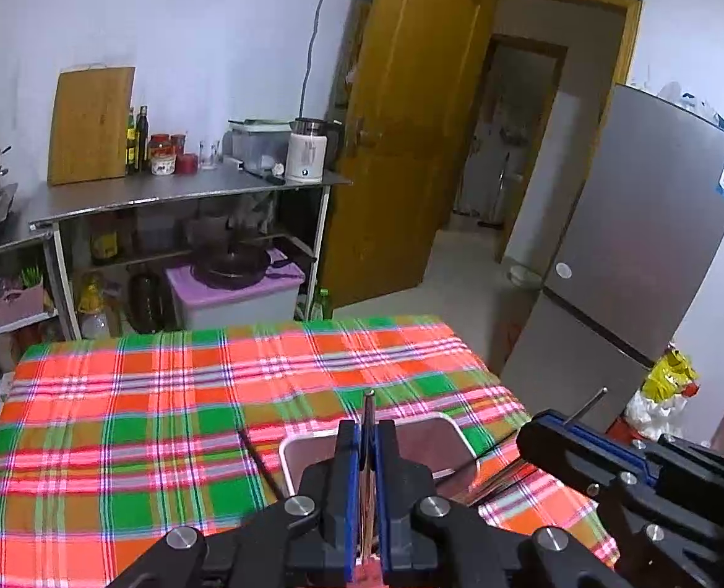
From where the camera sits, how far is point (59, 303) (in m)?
0.923

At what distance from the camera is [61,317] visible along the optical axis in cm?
94.5

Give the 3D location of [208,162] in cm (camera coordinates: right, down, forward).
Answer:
(-63.4, -55.8, 143.4)

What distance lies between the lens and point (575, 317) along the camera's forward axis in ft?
3.693

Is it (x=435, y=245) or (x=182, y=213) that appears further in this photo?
(x=435, y=245)

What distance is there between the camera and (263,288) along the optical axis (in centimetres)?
145.4

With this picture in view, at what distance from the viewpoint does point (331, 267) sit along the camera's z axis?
179.3cm

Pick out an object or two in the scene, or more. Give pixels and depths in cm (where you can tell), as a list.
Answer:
- thin brown chopstick (369, 413)
- steel counter (188, 191): 111.0 cm
- grey fridge (633, 247): 94.7 cm
- white rectangular tray (455, 436): 29.6 cm
- plaid tablecloth (126, 444): 34.1 cm
- open wooden door (405, 117): 163.6 cm

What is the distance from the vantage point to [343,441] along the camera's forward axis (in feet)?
0.337

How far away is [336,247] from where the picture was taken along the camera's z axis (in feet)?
5.756

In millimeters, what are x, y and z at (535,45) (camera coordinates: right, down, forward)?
(1397, -2105, 2414)

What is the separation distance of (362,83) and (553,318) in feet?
3.864

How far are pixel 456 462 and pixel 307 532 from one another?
9.86 inches

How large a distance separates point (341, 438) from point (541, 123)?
321.4cm

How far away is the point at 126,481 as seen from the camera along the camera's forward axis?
304mm

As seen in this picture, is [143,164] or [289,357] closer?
[289,357]

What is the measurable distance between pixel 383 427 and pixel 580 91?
314.7 cm

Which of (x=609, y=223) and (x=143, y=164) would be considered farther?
(x=143, y=164)
